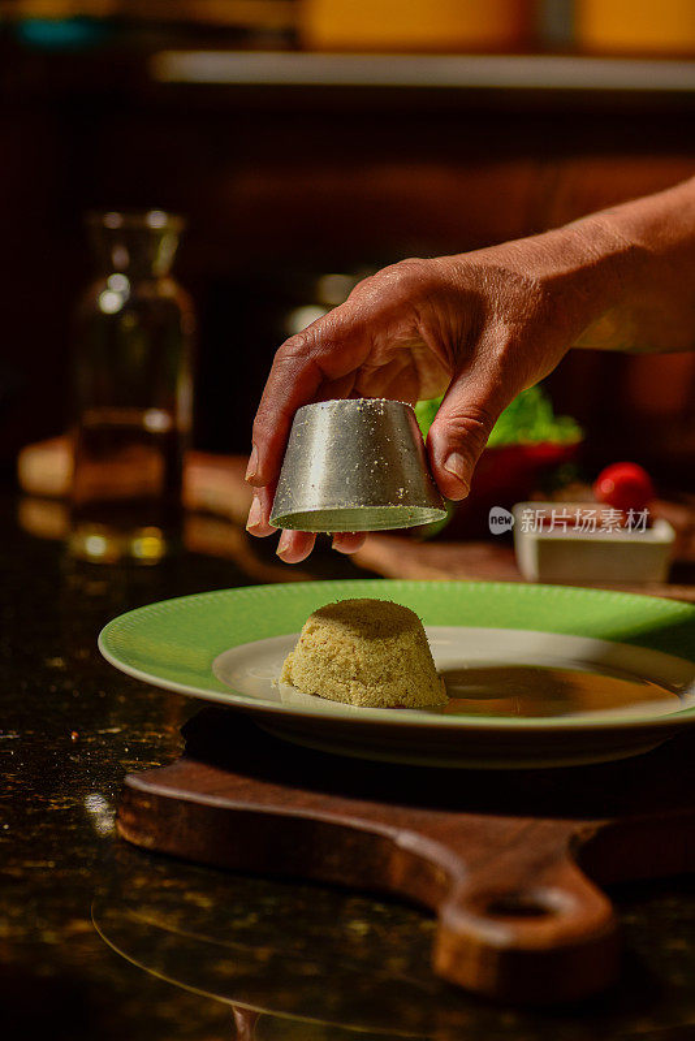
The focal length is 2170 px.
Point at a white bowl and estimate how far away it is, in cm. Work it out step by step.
Position in the image: (588, 547)
Endpoints: (514, 539), (670, 556)
Apparent size = √((670 - 514)² + (556 - 539)²) = 157 px
Real size ≈ 9.9 cm
Depth = focal length · real size / apparent size = 2170 · 9.9 / 157 = 136.8 cm
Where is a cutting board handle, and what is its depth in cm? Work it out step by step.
Position in the image: (527, 933)
Endpoints: (437, 932), (616, 936)
Apparent size = √((616 - 437)² + (936 - 932)²) = 179 px
Real size ≈ 6.2 cm
Depth = focal length · real size / apparent size = 2170 · 6.2 / 179 = 75.2 cm
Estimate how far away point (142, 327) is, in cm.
157.8
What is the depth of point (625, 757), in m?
0.910
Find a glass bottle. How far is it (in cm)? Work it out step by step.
Position in the image: (132, 394)
Endpoints: (124, 558), (139, 215)
Apparent size = √((139 - 124)² + (558 - 215)²) = 343 px
Real size ≈ 24.8 cm
Depth = focal length · real size / apparent size = 2170 · 24.8 / 343 = 156.9 cm
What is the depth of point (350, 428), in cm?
94.9
